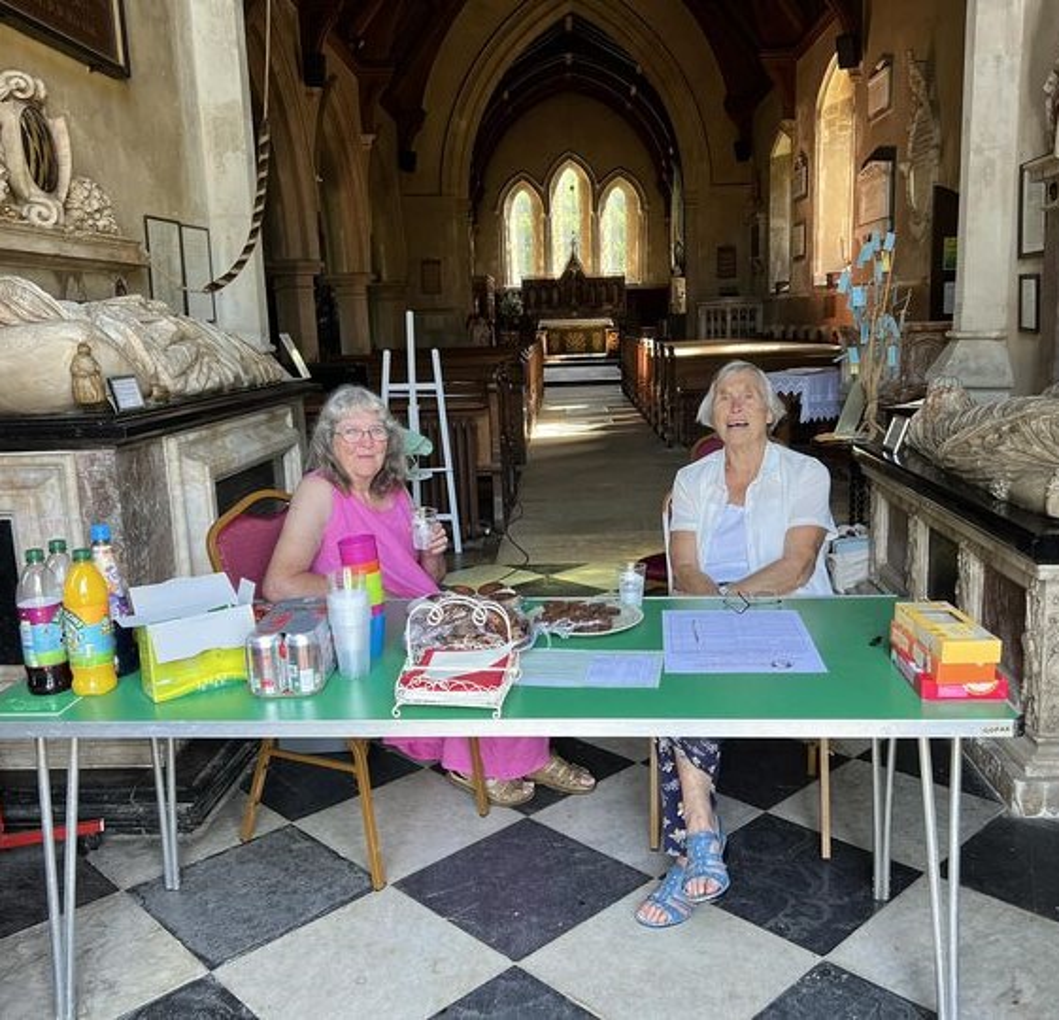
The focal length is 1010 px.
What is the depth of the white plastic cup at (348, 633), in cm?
174.4
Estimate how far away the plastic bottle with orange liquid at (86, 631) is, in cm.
175.4
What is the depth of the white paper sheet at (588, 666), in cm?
176.0
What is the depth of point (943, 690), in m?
1.558
